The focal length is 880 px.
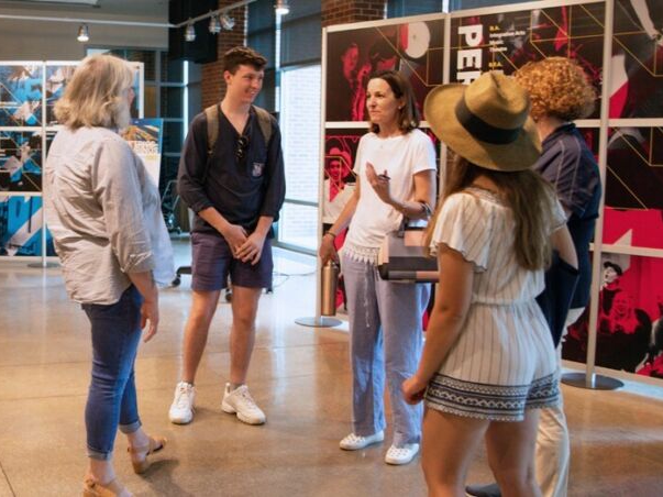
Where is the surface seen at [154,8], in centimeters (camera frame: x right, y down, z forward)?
(-284, -386, 1411)

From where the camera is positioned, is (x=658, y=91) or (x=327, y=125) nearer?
(x=658, y=91)

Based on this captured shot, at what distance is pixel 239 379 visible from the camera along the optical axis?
3.90 m

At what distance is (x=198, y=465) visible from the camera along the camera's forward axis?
10.8 feet

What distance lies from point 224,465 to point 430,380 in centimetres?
155

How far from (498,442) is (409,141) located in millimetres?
1519

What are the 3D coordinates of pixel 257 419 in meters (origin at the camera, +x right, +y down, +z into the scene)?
(-0.32, 0.73, 3.78)

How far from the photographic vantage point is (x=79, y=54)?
14.0m

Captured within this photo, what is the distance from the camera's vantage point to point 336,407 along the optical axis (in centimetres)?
409

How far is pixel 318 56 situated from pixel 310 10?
63 cm

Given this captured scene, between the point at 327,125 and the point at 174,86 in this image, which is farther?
the point at 174,86

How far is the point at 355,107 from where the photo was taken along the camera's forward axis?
5.63 m

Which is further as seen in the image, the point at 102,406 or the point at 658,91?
the point at 658,91

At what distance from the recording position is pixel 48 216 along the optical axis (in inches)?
105

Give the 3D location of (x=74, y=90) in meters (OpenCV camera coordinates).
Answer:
(-0.77, -0.47, 2.62)

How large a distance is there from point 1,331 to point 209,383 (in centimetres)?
187

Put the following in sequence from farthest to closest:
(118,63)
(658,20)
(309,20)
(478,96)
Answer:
(309,20), (658,20), (118,63), (478,96)

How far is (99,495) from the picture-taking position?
276cm

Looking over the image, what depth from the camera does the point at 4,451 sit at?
3396 millimetres

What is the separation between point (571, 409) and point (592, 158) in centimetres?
200

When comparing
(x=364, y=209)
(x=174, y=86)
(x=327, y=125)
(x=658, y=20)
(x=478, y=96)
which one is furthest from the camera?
(x=174, y=86)

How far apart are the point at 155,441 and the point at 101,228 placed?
1.12 metres

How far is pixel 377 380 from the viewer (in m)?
3.41
